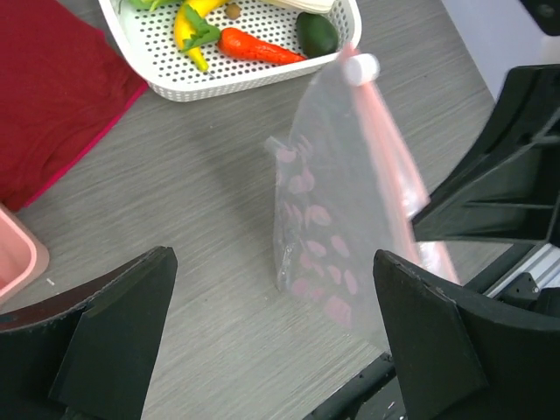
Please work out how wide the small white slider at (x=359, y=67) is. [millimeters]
approx. 19 mm

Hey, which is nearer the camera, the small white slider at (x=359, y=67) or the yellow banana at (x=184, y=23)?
the small white slider

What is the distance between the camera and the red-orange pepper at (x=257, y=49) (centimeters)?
approx. 51.6 cm

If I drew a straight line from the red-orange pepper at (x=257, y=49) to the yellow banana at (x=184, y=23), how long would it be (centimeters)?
approx. 11.0 cm

